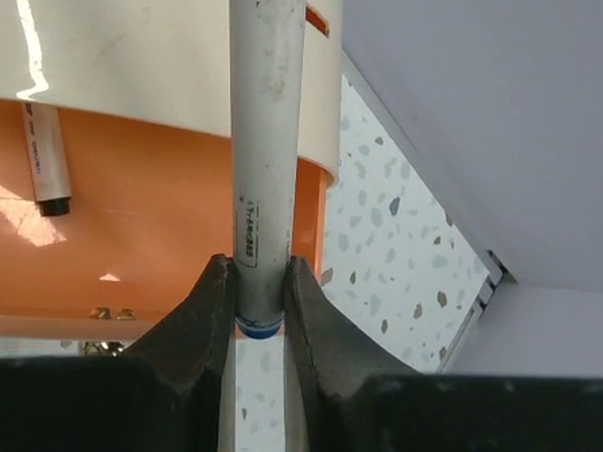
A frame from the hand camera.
Input: How far away does the surface at <97, 324> sit from the point where this was shot?
Output: About 18.5 centimetres.
Input: Distance of the surface at <396, 190> from the lens?
Output: About 56.6 centimetres.
Input: Could you work out the distance between the surface at <117, 139> and the surface at <396, 190>?
Output: About 39.3 centimetres.
